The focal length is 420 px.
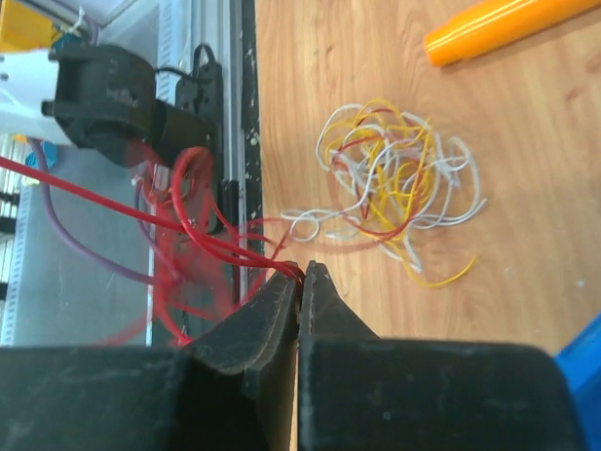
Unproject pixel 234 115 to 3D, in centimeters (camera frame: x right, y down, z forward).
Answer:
(-7.0, -11.7, 44.8)

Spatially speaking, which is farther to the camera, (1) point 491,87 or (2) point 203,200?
(2) point 203,200

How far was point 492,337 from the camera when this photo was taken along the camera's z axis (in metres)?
0.255

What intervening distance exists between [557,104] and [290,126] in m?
0.219

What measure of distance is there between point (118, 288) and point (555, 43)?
0.491 metres

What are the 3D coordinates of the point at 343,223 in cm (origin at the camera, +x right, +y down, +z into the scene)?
(3.5, -0.2, 33.7)

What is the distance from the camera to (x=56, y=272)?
0.604m

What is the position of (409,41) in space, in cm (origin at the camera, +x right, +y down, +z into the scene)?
(8.8, -14.8, 33.1)

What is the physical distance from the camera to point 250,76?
44.5 centimetres

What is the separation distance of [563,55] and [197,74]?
36.4 cm

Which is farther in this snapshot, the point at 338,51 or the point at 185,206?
the point at 185,206

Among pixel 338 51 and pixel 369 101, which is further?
pixel 338 51

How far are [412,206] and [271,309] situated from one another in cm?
22.5

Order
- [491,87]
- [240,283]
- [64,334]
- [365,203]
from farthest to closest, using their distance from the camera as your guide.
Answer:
[64,334] → [240,283] → [365,203] → [491,87]

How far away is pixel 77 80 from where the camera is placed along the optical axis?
0.339 m

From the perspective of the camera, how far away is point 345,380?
3.2cm

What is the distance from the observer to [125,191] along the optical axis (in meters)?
0.537

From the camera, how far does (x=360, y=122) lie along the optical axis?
1.129 ft

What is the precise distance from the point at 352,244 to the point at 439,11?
19.5 cm

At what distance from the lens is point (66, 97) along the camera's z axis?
0.335 metres

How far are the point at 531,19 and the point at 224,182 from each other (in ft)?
0.962

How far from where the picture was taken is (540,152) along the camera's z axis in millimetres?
258

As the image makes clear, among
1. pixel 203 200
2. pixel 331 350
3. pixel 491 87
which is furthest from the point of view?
pixel 203 200
